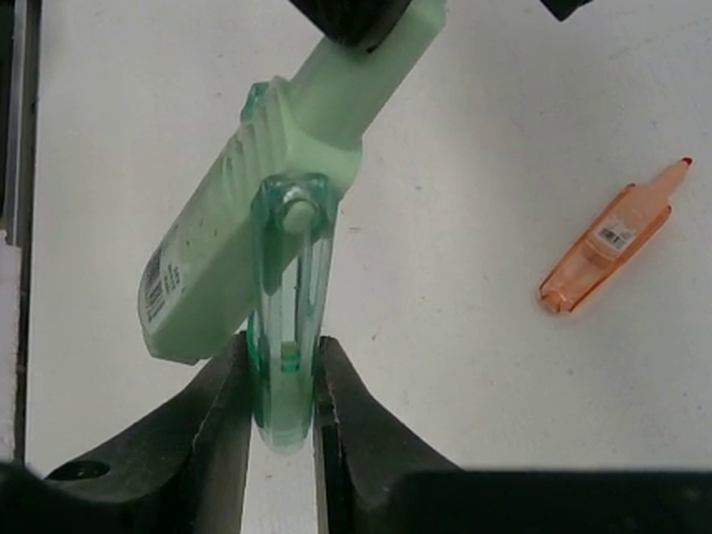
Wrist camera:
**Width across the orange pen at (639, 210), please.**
Around 26 millimeters, I'd say.

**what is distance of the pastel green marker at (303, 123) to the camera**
The pastel green marker at (303, 123) sits about 88 millimeters away.

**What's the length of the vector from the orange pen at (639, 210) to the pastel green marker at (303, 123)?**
approx 301 millimeters

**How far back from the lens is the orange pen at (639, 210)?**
336 millimeters.

